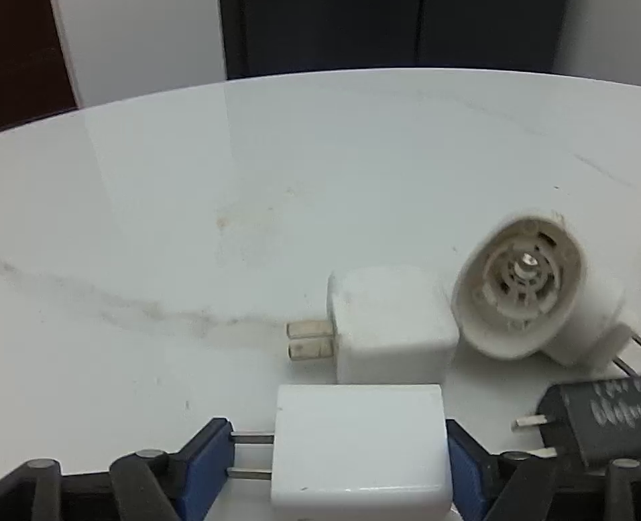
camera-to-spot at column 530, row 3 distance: 110.5 centimeters.
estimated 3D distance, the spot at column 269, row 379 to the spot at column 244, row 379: 1.1 centimeters.
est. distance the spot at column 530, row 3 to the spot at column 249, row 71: 74.4 centimeters.
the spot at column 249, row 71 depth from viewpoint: 115.9 centimeters.
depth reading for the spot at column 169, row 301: 24.0 centimeters.
